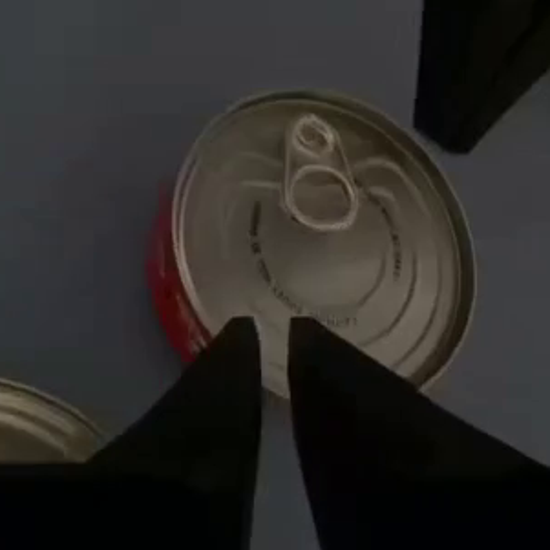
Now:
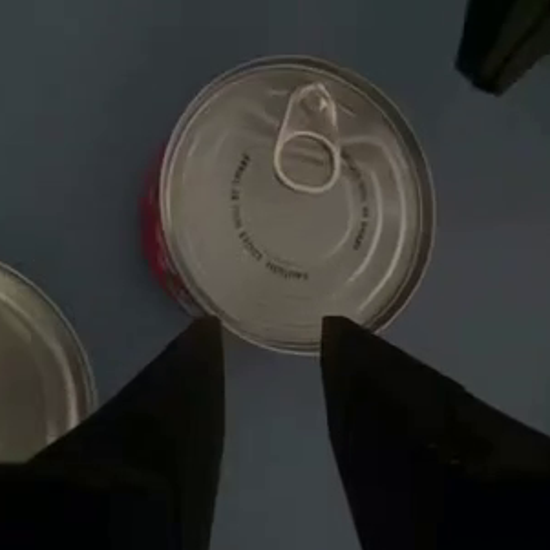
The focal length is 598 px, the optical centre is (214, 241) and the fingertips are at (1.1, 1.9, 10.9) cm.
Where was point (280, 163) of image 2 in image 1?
[294, 205]
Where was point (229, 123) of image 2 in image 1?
[230, 174]
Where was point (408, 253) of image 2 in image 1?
[450, 273]
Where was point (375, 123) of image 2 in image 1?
[379, 143]
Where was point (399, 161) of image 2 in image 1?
[414, 178]
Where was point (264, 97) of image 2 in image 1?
[258, 141]
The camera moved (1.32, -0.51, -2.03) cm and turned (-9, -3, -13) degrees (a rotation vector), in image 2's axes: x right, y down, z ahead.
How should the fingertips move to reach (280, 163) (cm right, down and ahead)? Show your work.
Match in image 1: (294, 205)
Lens distortion: small
Corrected for the turn = (294, 205) rotated by (9, 3, 13) degrees = (345, 132)
Disparity in x = 345 - 280 = 65 px
Pixels from centre = 345 - 214 = 131 px
Depth = (focal length · move right - pixels from centre · move ahead) / disparity = (598 · 1.32 - 131 · (-2.03)) / 65 = (789.36 - (-265.93)) / 65 = 1055.29 / 65 = 16.2 cm
Right of the camera = (x - centre x) · depth / focal length = (280 - 214) · 16.2 / 598 = 1.8 cm
Down from the camera = (y - centre y) · depth / focal length = (163 - 241) · 16.2 / 598 = -2.1 cm
From the fingertips = (right, down, depth) - fingertips = (1.8, -2.1, 16.2) - (1.1, 1.9, 10.9) = (0.7, -4.0, 5.3) cm
Is that point where the fingertips would close? no
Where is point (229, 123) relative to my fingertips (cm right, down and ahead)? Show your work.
Match in image 1: (230, 174)
Lens distortion: small
Corrected for the turn = (230, 174) rotated by (9, 3, 13) degrees = (288, 86)
Disparity in x = 288 - 229 = 59 px
Pixels from centre = 288 - 214 = 74 px
Depth = (focal length · move right - pixels from centre · move ahead) / disparity = (598 · 1.32 - 74 · (-2.03)) / 59 = (789.36 - (-150.22)) / 59 = 939.58 / 59 = 15.9 cm
Right of the camera = (x - centre x) · depth / focal length = (229 - 214) · 15.9 / 598 = 0.4 cm
Down from the camera = (y - centre y) · depth / focal length = (123 - 241) · 15.9 / 598 = -3.1 cm
From the fingertips = (right, down, depth) - fingertips = (0.4, -3.1, 15.9) - (1.1, 1.9, 10.9) = (-0.7, -5.0, 5.0) cm
Is that point where the fingertips would close? no
